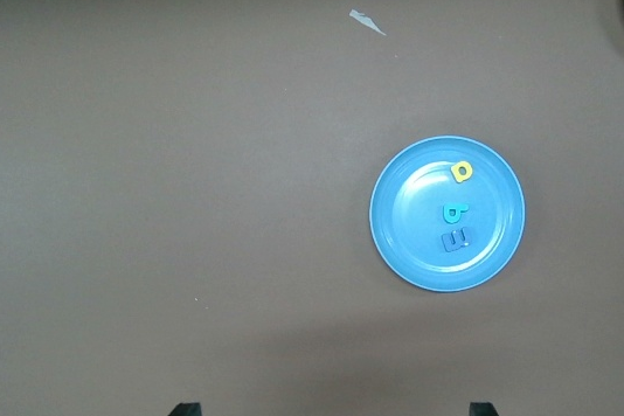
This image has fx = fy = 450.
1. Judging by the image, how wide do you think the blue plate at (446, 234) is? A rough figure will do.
roughly 20 cm
